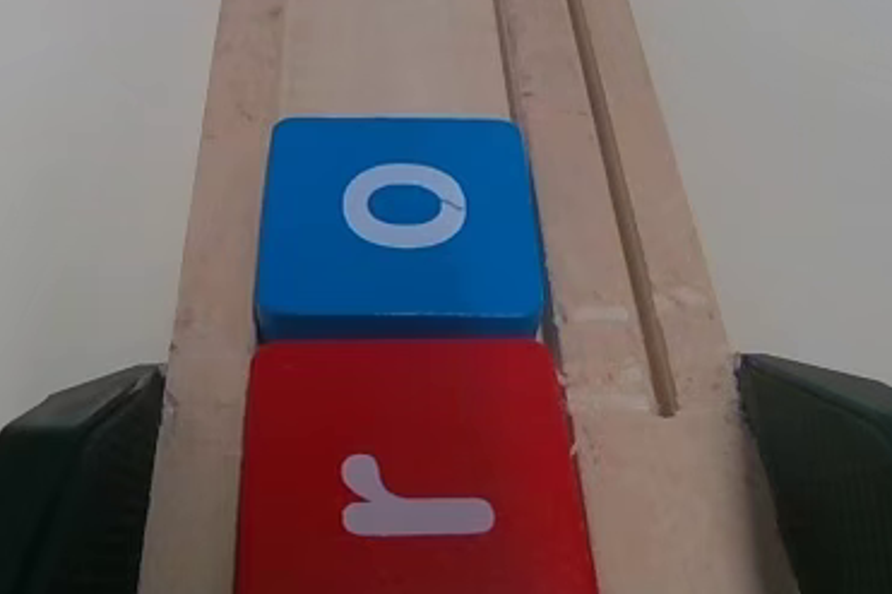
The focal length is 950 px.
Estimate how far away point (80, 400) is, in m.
0.089
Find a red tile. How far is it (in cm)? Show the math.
Pixel: (462, 566)
Opposite edges: (242, 507), (581, 502)
Size in the image = sqrt((581 - 242)^2 + (507 - 502)^2) = 339 px
Actual size ≈ 3.0 cm
Distance from the camera = focal length * actual size / size in the image = 950 * 3.0 / 339 = 8.4 cm
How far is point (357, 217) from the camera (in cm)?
10.3
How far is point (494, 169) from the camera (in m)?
0.108
